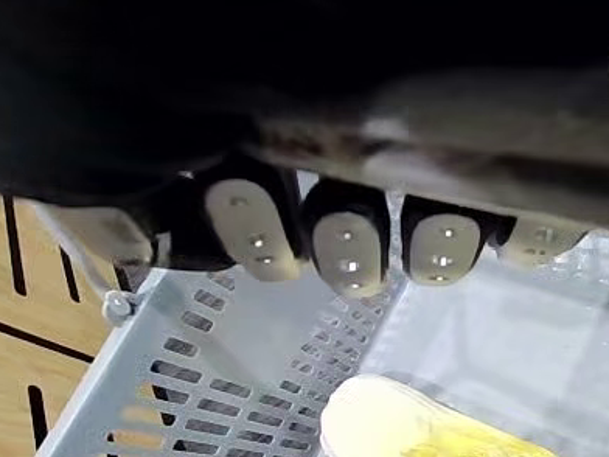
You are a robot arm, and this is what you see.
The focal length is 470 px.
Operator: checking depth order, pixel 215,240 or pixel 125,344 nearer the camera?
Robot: Pixel 215,240 is in front.
